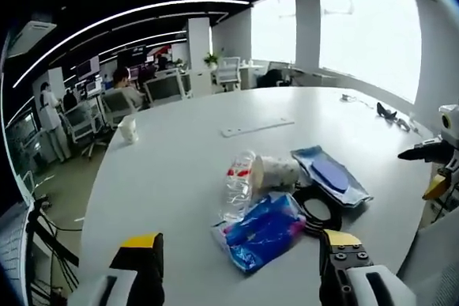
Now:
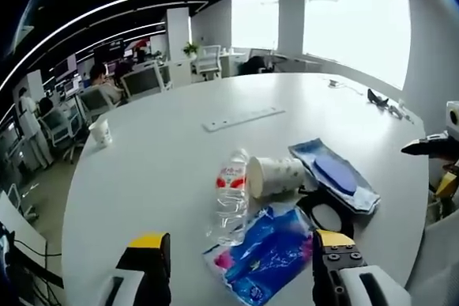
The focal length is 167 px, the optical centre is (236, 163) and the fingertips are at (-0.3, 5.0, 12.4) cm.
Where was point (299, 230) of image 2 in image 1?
[289, 212]
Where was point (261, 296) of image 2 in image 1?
[253, 261]
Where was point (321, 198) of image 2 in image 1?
[314, 194]
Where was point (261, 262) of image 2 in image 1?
[256, 234]
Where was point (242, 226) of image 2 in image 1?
[245, 208]
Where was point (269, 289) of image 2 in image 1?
[261, 259]
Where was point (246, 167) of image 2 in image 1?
[252, 163]
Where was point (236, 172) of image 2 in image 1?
[243, 166]
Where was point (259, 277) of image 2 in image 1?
[254, 247]
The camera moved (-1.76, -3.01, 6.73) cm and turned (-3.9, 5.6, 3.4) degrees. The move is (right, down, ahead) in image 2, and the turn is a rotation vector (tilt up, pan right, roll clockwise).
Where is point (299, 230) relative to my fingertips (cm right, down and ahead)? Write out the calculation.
Same point in image 1: (289, 212)
Lens distortion: too large to triangulate
Depth by eye ≈ 19.3 cm
Right of the camera ≈ 8.2 cm
Down from the camera ≈ 8.7 cm
From the fingertips = (right, down, depth) - fingertips = (8.2, 8.7, 19.3) - (-0.3, 5.0, 12.4) = (8.5, 3.7, 6.9) cm
Between the fingers? no
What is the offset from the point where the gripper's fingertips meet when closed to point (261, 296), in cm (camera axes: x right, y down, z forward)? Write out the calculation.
Same point in image 1: (253, 261)
Lens distortion: too large to triangulate
Depth by eye ≈ 14.8 cm
Right of the camera ≈ 2.9 cm
Down from the camera ≈ 15.5 cm
From the fingertips = (right, down, depth) - fingertips = (2.9, 15.5, 14.8) - (-0.3, 5.0, 12.4) = (3.2, 10.5, 2.4) cm
Between the fingers? no
